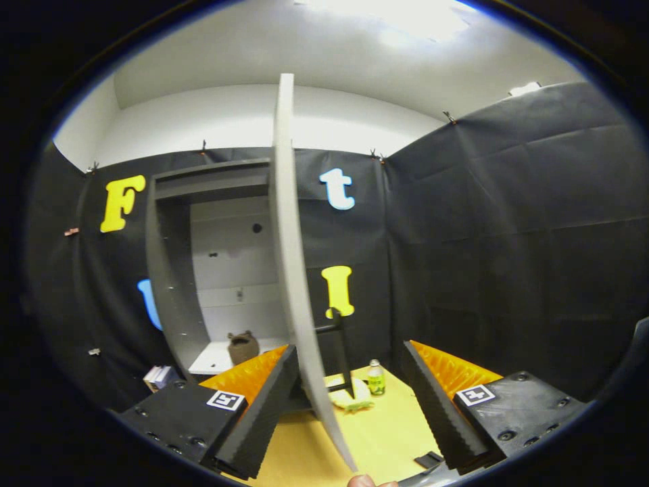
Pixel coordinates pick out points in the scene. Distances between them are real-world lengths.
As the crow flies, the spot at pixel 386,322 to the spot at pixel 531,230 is 937 mm.
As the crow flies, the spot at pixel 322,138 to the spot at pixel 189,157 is 767 mm.
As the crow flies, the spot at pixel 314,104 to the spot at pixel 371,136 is 476 mm.
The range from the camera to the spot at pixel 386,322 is 1154 mm.
